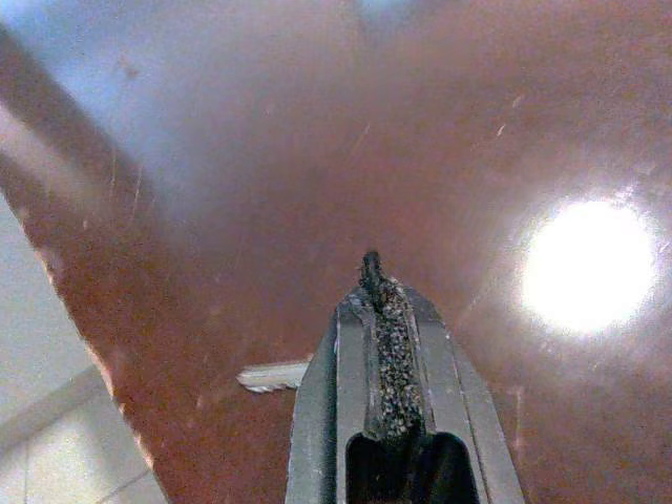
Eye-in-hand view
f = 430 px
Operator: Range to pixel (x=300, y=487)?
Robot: Approximately 6.2 cm.
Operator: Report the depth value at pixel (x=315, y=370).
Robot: Its depth is about 8.2 cm.
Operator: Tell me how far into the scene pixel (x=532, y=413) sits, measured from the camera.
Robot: Around 10.1 cm.
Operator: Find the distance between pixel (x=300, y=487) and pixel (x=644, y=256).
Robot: About 10.4 cm apart.
